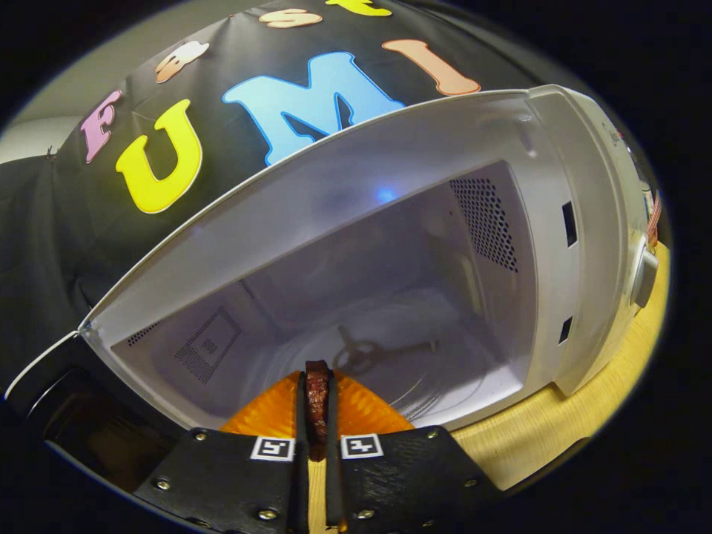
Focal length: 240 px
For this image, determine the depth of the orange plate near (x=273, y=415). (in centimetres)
Approx. 8.1 centimetres
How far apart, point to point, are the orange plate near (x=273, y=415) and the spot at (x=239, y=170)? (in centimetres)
Approx. 51.5 centimetres
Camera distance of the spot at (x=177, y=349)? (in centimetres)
Approx. 16.1 centimetres
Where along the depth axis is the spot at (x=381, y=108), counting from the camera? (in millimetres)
Approx. 413 millimetres
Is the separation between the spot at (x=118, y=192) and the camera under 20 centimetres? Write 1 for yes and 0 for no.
0
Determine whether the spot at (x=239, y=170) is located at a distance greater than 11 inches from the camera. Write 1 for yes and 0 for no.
1
